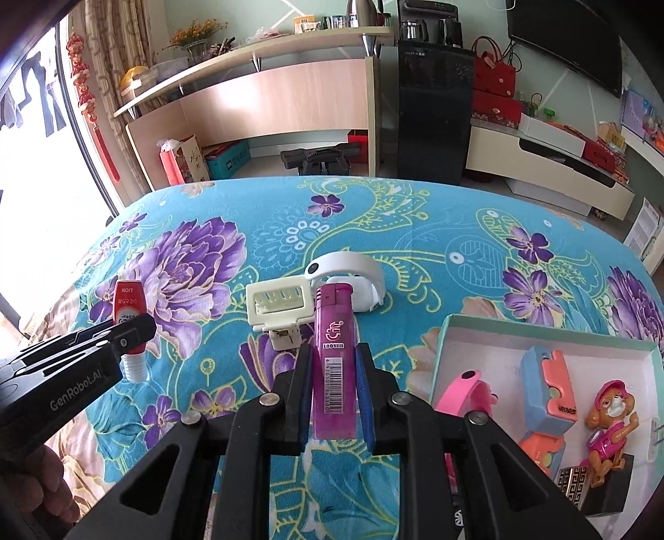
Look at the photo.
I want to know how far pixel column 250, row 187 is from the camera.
Approx. 352 millimeters
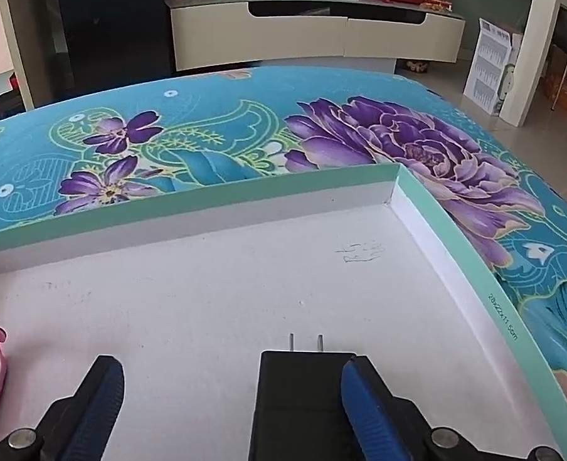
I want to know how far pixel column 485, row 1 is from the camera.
Approx. 1700 millimeters
